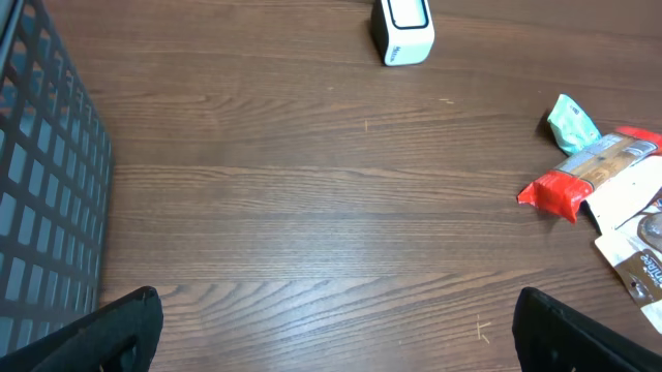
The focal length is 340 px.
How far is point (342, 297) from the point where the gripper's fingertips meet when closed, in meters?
0.352

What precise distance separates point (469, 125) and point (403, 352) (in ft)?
1.278

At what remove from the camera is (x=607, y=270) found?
0.518 metres

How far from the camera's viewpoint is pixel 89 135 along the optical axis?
0.354 m

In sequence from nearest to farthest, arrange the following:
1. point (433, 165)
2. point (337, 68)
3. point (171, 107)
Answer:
point (171, 107) < point (433, 165) < point (337, 68)

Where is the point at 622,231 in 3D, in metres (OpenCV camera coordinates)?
(0.468, 0.073, 0.536)

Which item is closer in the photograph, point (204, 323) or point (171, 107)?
point (204, 323)

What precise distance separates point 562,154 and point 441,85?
251mm

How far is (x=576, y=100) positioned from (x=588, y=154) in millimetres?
171

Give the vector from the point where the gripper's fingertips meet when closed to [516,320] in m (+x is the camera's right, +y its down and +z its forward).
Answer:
(0.050, 0.002, -0.007)

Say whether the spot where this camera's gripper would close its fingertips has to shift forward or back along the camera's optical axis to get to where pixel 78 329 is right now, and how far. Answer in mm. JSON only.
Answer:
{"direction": "back", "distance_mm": 27}

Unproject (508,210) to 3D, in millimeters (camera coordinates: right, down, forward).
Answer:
(280, 37, 531)

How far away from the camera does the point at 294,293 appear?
0.422 m

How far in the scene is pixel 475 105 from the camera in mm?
610

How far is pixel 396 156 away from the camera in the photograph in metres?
0.534

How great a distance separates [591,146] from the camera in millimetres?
581

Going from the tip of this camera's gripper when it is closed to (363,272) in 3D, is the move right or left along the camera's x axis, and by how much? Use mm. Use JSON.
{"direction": "right", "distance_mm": 43}

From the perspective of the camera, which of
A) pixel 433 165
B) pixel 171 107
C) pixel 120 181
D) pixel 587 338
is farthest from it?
pixel 433 165

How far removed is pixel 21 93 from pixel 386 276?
0.408 meters

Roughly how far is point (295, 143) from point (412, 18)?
30.1cm

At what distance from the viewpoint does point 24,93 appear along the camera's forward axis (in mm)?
234

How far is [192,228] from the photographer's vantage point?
43.1cm

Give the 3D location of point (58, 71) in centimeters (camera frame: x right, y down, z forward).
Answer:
(-23.8, -10.0, 28.8)

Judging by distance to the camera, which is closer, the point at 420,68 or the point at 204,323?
the point at 204,323

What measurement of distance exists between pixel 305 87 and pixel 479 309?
1.394 ft

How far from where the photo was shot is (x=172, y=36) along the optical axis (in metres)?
0.549

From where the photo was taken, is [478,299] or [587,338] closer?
[587,338]
